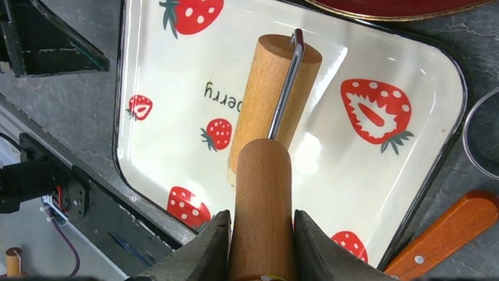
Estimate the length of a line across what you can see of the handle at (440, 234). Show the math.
True size ≈ 2.5 cm
Edge pixels: (432, 224), (455, 252)
Apparent size = √((455 - 432)² + (252 - 224)²) = 36 px
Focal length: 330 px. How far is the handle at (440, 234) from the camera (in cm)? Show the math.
Depth = focal length · true size / apparent size = 330 · 2.5 / 36 = 22.9 cm
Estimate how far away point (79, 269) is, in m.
0.618
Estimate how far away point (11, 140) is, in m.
0.620
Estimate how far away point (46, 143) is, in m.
0.555
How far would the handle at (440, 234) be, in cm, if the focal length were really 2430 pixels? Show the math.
Depth = focal length · true size / apparent size = 2430 · 2.5 / 36 = 168.8 cm
